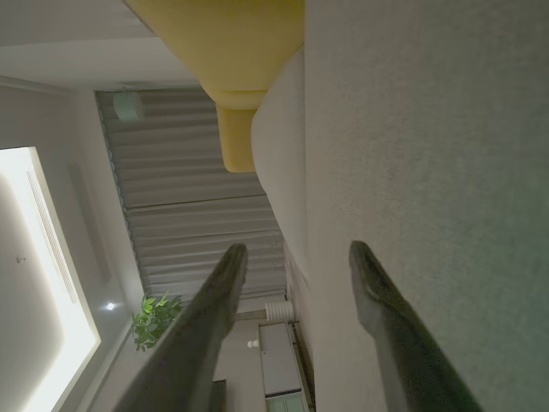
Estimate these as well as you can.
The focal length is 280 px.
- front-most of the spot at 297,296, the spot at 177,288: the spot at 297,296
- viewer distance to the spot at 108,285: 12.5 ft
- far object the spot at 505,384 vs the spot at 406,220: the spot at 406,220
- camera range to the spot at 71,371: 9.0 ft
